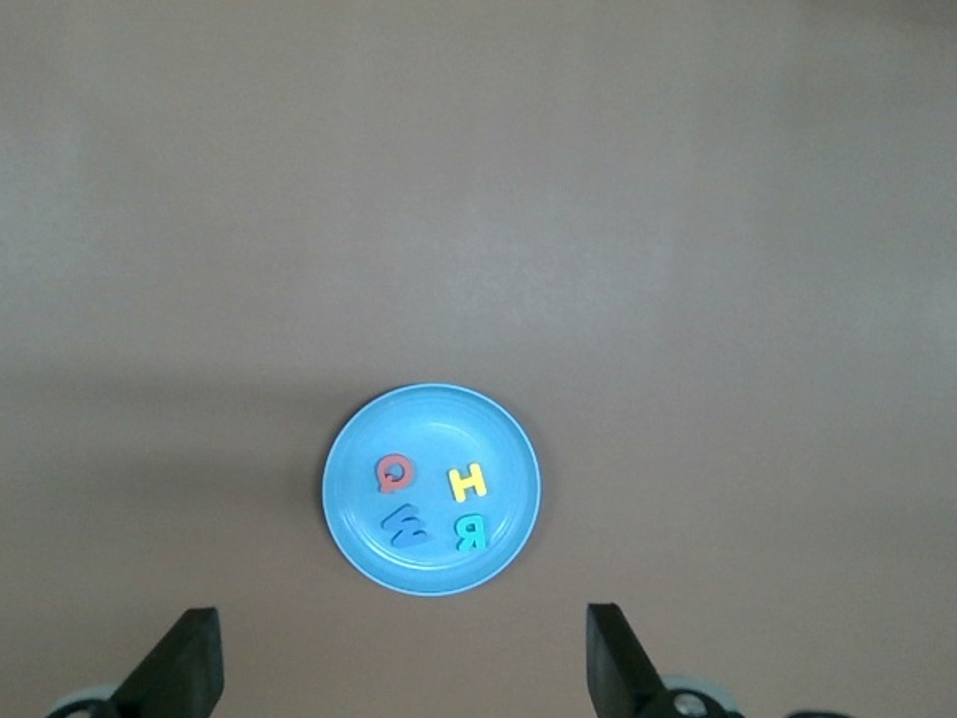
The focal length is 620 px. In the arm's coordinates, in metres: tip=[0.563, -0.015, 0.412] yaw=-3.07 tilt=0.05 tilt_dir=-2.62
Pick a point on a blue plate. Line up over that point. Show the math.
Blue plate: at (419, 421)
Going straight down, the gripper lands at: (411, 411)
Error right in the picture: about 0.008 m
Error up in the picture: about -0.009 m
Picture right, in the arm's axes = (cos(yaw), sin(yaw)) = (cos(-3.07), sin(-3.07)) = (-0.997, -0.072)
Picture up, in the arm's axes = (-sin(yaw), cos(yaw)) = (0.072, -0.997)
Move = error right * picture right + error up * picture up = 0.008 * (-0.997, -0.072) + (-0.009) * (0.072, -0.997) = (-0.009, 0.008) m
New position = tip + move = (0.563, -0.015) + (-0.009, 0.008) = (0.554, -0.007) m
Distance to move = sqrt((-0.009)^2 + 0.008^2) = 0.012 m
Lined up before the move (within 0.02 m)? 0.012 < 0.02, so yes
